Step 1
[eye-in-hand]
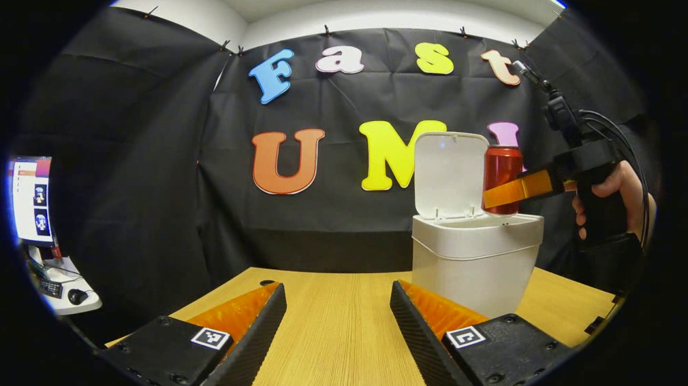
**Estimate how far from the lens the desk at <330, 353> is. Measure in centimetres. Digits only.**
29.5

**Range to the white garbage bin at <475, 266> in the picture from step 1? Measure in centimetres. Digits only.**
21.9

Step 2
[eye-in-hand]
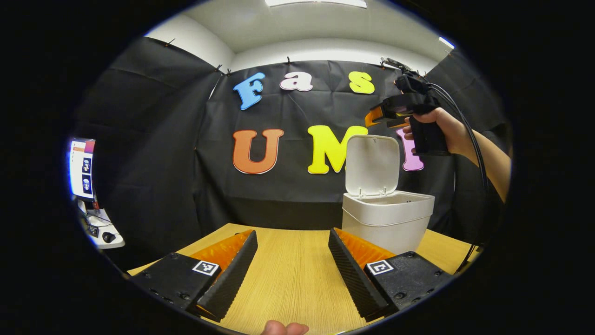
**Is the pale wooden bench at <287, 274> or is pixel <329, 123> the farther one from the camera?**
pixel <329, 123>

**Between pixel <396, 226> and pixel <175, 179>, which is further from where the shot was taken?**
pixel <175, 179>

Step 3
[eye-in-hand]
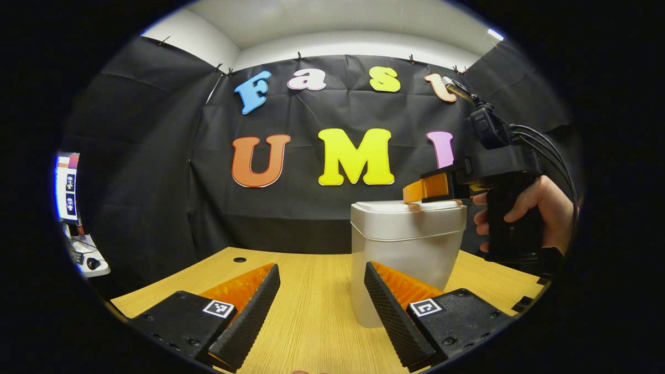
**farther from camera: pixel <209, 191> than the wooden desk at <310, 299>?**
yes

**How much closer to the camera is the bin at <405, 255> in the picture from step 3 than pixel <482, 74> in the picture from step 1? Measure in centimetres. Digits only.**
49.6

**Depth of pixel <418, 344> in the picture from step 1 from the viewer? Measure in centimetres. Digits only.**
7.9

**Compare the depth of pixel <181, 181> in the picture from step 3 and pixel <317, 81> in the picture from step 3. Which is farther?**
pixel <317, 81> in the picture from step 3

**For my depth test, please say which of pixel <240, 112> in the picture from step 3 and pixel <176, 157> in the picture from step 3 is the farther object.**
pixel <240, 112> in the picture from step 3

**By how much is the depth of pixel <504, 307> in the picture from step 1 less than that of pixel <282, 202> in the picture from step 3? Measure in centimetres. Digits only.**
51.8

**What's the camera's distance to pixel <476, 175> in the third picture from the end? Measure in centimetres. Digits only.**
40.2

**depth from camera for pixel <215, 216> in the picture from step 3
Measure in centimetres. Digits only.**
71.7

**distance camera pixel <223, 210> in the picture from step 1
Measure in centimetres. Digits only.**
77.9

